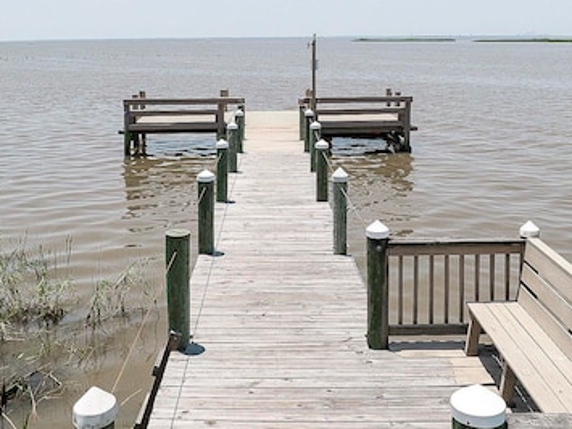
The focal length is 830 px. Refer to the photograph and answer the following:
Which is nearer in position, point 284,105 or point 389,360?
point 389,360

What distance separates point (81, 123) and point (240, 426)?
2713 centimetres

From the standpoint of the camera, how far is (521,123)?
30.6 m

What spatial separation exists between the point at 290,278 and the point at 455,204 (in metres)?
8.67

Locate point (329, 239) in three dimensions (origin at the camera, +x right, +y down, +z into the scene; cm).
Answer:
(53, 31, 1020)

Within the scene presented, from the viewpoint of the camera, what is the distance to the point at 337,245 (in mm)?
9472

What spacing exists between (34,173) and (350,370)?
49.3ft

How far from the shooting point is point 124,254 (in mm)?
12798

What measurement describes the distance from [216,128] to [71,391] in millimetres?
13695

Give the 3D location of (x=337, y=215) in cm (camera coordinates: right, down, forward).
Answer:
(58, 1, 941)

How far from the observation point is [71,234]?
1394 centimetres

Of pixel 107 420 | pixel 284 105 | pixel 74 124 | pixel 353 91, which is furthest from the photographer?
pixel 353 91

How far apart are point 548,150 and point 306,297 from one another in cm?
1735

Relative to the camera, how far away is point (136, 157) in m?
22.4

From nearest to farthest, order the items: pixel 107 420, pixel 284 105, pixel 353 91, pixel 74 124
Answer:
pixel 107 420 → pixel 74 124 → pixel 284 105 → pixel 353 91

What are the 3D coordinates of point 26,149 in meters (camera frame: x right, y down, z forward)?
(-7.59, -1.91, 23.97)

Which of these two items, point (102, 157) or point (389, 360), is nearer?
point (389, 360)

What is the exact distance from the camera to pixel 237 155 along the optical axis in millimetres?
16765

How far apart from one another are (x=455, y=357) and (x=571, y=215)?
9402 millimetres

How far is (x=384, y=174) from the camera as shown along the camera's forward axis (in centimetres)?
2008

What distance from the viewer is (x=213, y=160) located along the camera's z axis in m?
21.9

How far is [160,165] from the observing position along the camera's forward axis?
2138 centimetres

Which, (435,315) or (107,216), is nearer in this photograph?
(435,315)
